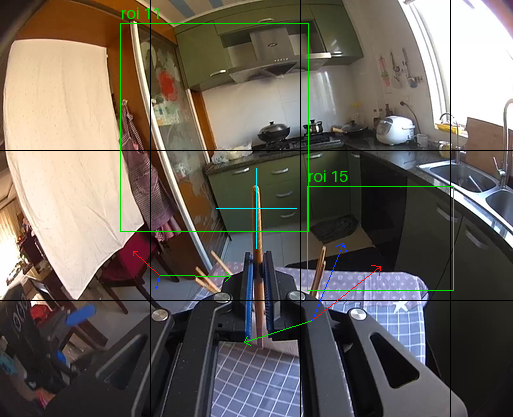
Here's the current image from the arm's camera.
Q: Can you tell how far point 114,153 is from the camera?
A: approx. 1.017 m
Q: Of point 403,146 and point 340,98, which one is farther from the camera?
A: point 340,98
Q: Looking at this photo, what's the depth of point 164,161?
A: approx. 1.119 m
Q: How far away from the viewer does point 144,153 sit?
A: approx. 1.098 m
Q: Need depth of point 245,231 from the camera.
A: approx. 2.038 m
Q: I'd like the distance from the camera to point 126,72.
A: approx. 0.869 m
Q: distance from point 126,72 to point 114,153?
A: approx. 0.582 m
